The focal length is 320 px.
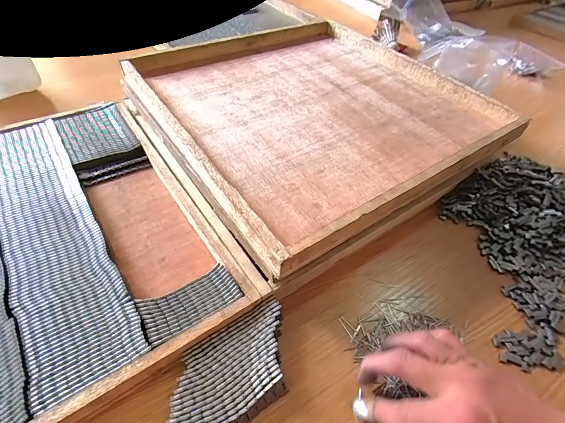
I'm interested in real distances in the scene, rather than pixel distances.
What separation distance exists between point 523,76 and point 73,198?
35.24 inches

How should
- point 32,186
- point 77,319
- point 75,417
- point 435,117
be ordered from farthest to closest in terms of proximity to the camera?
point 435,117 → point 32,186 → point 77,319 → point 75,417

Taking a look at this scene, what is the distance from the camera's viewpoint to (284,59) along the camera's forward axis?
0.526 meters

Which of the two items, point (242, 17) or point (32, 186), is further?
point (242, 17)

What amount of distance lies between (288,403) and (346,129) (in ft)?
1.007

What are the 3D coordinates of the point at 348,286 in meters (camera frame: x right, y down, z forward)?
(0.069, 0.078, 0.330)

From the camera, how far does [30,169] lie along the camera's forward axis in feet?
1.225

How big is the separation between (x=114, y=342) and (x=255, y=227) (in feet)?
0.476

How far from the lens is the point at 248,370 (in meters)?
0.251

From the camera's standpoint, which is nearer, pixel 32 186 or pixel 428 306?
pixel 428 306

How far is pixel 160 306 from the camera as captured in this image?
0.900 feet

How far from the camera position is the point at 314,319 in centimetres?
30.2

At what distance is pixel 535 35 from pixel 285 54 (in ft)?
3.049

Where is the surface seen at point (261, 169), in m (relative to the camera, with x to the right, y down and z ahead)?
(-0.023, -0.045, 0.339)

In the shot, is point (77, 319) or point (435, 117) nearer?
point (77, 319)

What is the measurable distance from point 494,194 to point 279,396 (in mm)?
342

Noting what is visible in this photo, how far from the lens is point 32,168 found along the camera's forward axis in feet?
1.227

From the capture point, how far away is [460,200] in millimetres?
409

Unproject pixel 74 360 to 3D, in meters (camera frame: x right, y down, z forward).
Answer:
(-0.160, 0.115, 0.242)

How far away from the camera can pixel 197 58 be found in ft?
1.615

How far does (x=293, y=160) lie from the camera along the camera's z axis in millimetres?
352

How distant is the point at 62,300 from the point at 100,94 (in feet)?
1.477

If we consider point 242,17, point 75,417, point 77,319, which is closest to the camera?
point 75,417
